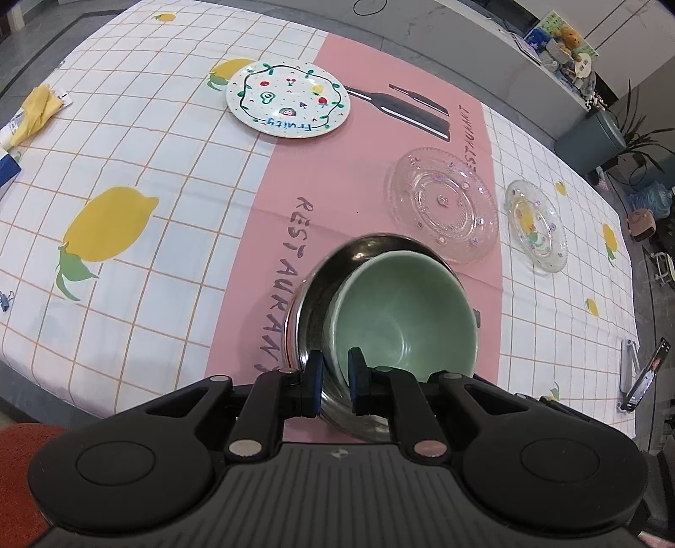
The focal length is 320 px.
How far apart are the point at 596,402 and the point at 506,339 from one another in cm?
27.0

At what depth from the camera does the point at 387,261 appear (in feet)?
0.565

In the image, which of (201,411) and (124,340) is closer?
(201,411)

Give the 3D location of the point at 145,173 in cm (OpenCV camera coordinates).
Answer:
(-18.5, -10.4, 24.8)

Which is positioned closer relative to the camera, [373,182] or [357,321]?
[357,321]

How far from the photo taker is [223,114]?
0.954 ft

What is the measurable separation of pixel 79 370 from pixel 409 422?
0.860 feet

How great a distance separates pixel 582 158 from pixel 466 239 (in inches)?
59.08

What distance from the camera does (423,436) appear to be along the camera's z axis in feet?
0.209

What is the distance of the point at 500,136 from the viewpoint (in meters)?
0.440

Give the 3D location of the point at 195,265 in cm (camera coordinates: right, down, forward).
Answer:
(-11.9, -1.4, 24.4)

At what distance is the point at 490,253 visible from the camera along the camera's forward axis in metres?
0.349

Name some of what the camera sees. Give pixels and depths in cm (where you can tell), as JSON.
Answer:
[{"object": "larger stainless steel bowl", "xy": [314, 312]}, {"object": "folded yellow cloth", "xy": [40, 107]}, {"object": "pale green ceramic bowl", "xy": [404, 320], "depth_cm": 19.7}, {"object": "lemon-print checked tablecloth", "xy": [126, 261], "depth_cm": 22.5}]

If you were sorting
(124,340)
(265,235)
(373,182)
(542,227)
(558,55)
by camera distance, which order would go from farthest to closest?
(558,55) → (542,227) → (373,182) → (265,235) → (124,340)

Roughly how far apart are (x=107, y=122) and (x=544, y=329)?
0.591m

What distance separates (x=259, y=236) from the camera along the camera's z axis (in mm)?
267

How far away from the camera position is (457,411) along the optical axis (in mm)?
78

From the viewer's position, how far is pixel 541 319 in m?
0.352
